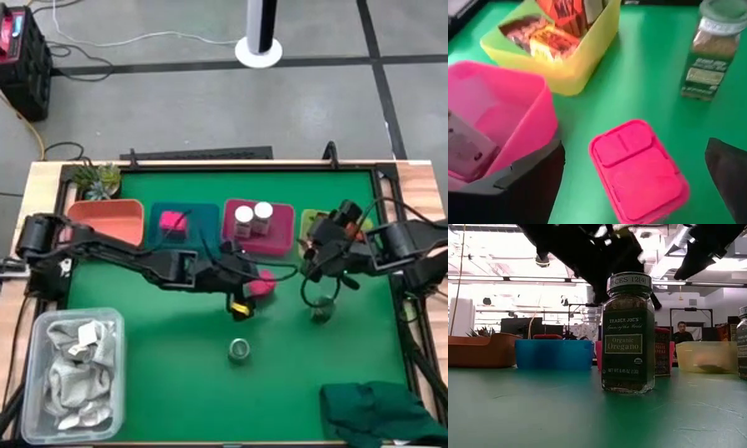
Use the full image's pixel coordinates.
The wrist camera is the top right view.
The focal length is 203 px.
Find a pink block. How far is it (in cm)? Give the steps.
Pixel: (637, 171)
Edge pixels: (604, 188), (672, 158)
Apparent span = √((672 - 604)² + (188 - 158)²) = 74 px
Actual span ≈ 4.7 cm
Depth = focal length · actual span / apparent span = 203 · 4.7 / 74 = 12.9 cm
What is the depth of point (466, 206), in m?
0.044
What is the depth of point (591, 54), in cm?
26.8
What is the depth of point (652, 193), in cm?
11.9
